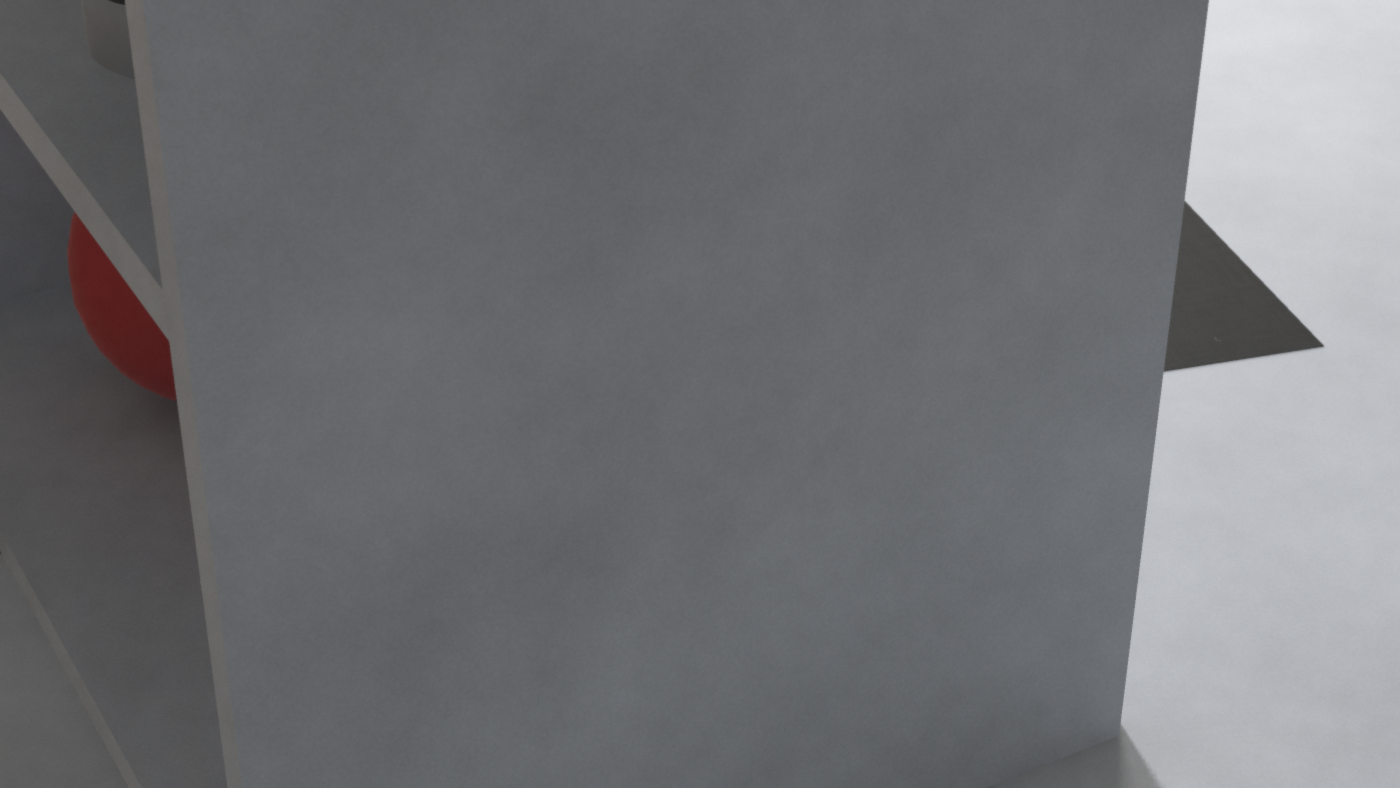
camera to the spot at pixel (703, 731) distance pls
around 49.6 centimetres
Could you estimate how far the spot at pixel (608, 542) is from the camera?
around 45.9 centimetres
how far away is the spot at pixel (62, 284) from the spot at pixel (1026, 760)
around 32.6 centimetres
